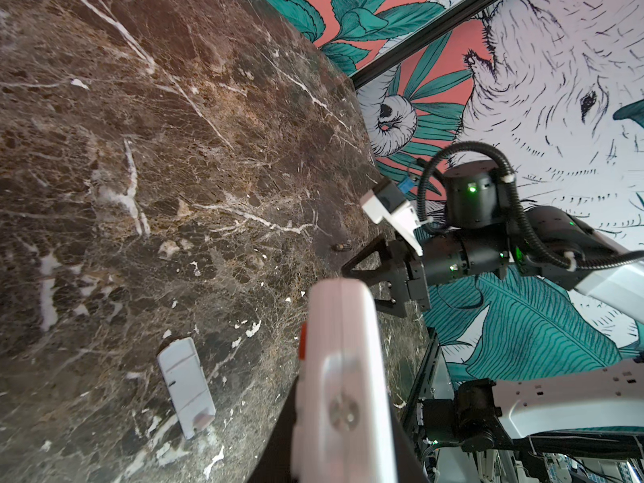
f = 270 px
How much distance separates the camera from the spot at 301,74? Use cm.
49.2 centimeters.
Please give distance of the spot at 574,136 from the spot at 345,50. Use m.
0.574 meters.
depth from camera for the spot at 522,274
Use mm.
291 millimeters.
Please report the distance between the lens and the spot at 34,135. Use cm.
17.0 centimeters.
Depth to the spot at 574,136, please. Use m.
0.575 meters.
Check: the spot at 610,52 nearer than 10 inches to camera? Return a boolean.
False
